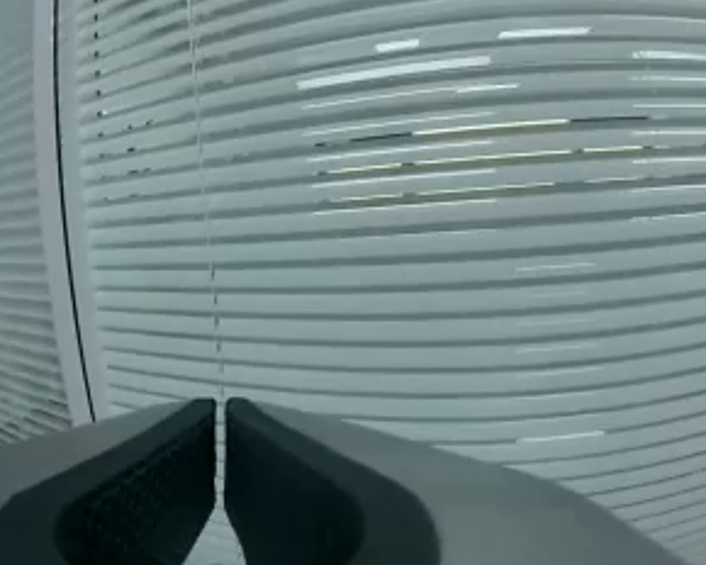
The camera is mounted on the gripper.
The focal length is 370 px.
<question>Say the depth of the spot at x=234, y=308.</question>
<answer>10.4 in</answer>
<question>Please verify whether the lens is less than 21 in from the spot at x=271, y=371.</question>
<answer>yes</answer>
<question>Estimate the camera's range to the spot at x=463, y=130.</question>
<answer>9.0 in</answer>
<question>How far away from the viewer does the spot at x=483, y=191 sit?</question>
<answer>9.2 in</answer>
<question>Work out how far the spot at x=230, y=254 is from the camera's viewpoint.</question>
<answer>10.1 in</answer>
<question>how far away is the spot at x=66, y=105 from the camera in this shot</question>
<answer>9.6 in</answer>
